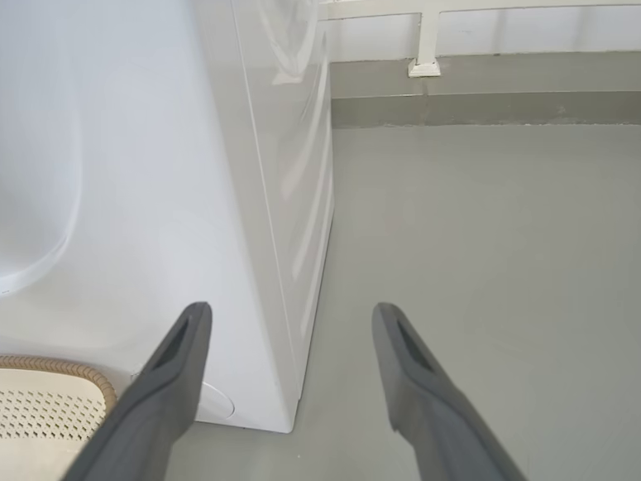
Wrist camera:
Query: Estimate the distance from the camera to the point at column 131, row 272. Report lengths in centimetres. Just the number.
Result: 25.7
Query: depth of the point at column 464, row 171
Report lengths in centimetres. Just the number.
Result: 77.2
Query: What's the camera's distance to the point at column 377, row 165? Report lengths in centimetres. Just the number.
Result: 81.0
